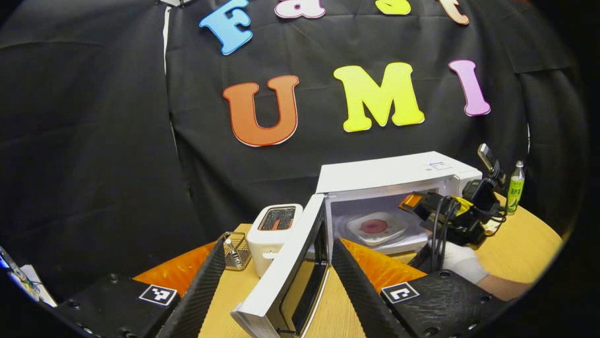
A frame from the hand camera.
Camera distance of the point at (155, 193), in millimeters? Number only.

653

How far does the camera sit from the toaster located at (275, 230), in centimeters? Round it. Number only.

44

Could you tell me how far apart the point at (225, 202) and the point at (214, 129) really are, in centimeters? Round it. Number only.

35

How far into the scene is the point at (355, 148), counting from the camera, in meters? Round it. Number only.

0.77

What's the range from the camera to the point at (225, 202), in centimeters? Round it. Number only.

84

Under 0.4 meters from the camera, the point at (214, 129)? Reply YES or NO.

NO

